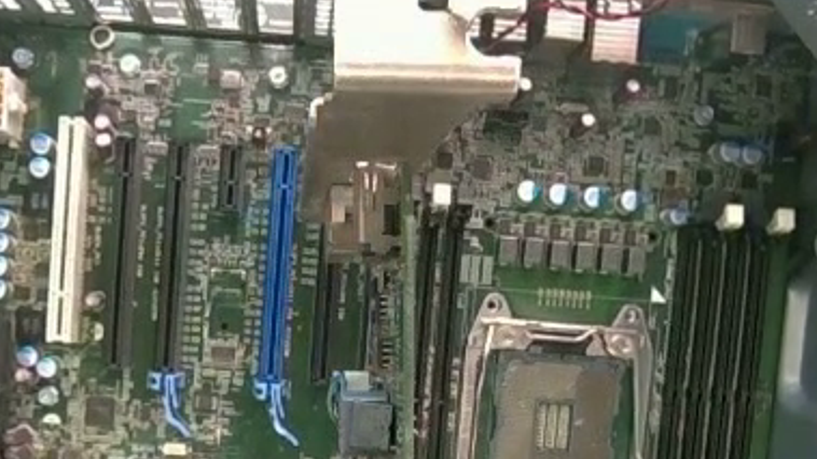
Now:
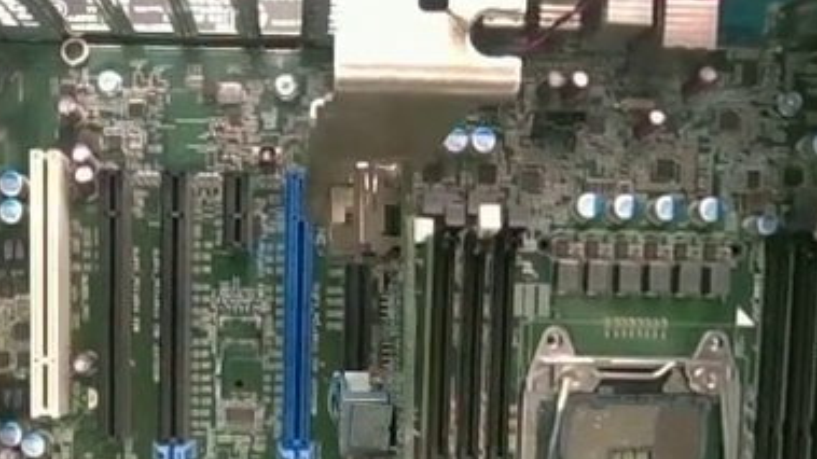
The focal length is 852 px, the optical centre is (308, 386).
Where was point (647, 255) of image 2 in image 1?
[577, 237]
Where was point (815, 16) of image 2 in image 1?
[724, 42]
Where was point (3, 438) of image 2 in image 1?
[20, 359]
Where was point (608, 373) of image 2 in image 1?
[539, 335]
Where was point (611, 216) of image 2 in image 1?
[547, 202]
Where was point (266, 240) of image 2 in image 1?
[254, 205]
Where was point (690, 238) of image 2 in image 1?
[614, 224]
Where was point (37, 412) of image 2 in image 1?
[52, 338]
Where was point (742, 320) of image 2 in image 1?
[656, 297]
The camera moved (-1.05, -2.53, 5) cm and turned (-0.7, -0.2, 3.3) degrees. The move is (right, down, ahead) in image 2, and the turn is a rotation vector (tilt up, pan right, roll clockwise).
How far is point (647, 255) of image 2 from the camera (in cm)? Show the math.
Match in image 1: (577, 237)
Lens distortion: small
With the camera's turn undone = (577, 237) rotated by (0.7, 0.2, -3.3) degrees = (572, 211)
Parallax in x = 572 − 647 = -75 px
Pixels from centre = 572 − 308 = 264 px
Depth = (focal length × move right − pixels from centre × move ahead) ÷ parallax = (852 × (-1.05) − 264 × 5) ÷ (-75) = (-894.6 − 1320) ÷ (-75) = -2214.6 ÷ (-75) = 29.5 cm
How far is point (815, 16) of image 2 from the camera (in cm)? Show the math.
Match in image 1: (724, 42)
Lens distortion: small
With the camera's turn undone = (724, 42) rotated by (0.7, 0.2, -3.3) degrees = (709, 6)
Parallax in x = 709 − 815 = -106 px
Pixels from centre = 709 − 308 = 401 px
Depth = (focal length × move right − pixels from centre × move ahead) ÷ parallax = (852 × (-1.05) − 401 × 5) ÷ (-106) = (-894.6 − 2005) ÷ (-106) = -2899.6 ÷ (-106) = 27.4 cm
